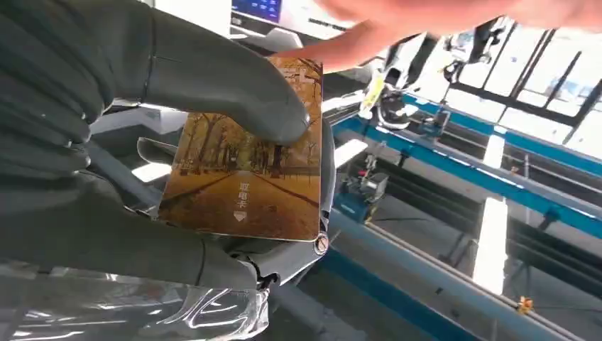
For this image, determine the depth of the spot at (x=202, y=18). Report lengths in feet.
about 11 feet
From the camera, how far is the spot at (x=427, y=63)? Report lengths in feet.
about 6 feet
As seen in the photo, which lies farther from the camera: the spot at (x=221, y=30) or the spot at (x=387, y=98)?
the spot at (x=221, y=30)
